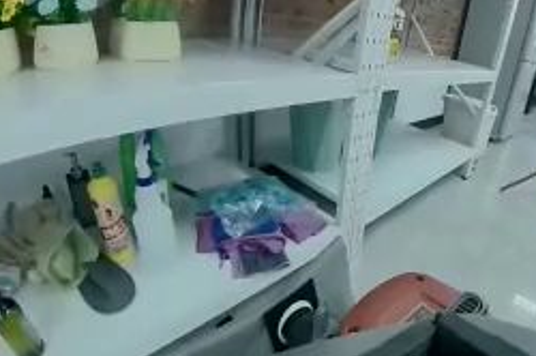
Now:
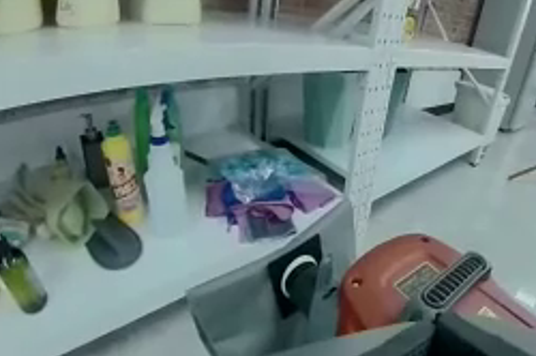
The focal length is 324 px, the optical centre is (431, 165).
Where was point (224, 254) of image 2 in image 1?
[217, 291]
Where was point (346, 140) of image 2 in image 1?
[335, 163]
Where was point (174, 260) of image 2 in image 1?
[168, 300]
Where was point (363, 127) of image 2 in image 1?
[352, 153]
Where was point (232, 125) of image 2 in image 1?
[220, 152]
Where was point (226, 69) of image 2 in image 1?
[210, 110]
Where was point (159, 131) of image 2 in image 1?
[145, 172]
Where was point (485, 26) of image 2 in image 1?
[470, 38]
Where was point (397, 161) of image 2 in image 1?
[388, 181]
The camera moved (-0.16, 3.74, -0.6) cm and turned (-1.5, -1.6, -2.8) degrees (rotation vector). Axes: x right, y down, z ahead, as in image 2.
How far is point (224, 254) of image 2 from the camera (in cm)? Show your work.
Match in image 1: (217, 291)
Lens distortion: too large to triangulate
Depth ≈ 60.7 cm
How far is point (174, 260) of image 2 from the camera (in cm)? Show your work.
Match in image 1: (168, 300)
Lens distortion: too large to triangulate
Depth ≈ 54.2 cm
